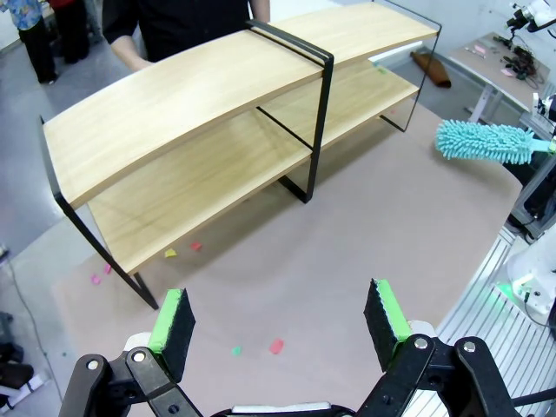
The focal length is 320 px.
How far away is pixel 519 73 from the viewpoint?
1105 millimetres

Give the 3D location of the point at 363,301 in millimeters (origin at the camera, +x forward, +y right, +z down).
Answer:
(589, 169, 175)

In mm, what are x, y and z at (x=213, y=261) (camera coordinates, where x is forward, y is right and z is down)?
(631, -132, 98)

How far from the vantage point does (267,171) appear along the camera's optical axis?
557 millimetres

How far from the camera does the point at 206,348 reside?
1.741ft

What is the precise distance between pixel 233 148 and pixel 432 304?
20.20 inches

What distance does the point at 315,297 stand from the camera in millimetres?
594

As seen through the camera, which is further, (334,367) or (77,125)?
(334,367)

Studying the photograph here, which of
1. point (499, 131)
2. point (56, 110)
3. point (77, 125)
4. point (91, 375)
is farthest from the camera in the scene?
point (56, 110)

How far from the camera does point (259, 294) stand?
0.594 meters

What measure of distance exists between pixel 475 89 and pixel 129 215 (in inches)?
134.09

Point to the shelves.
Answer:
[199,114]

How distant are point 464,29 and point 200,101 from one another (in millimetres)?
3098

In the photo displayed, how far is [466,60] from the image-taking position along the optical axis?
3.654ft

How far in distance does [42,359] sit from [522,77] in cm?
259.9

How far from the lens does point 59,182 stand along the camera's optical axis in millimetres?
310

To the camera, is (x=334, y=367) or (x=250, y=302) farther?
(x=250, y=302)

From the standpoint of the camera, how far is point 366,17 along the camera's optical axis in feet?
1.910
